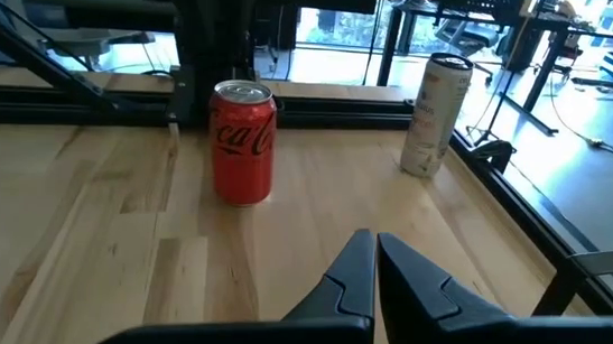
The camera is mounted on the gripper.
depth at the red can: 13.3 in
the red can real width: 2.3 in
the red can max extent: 5.2 in
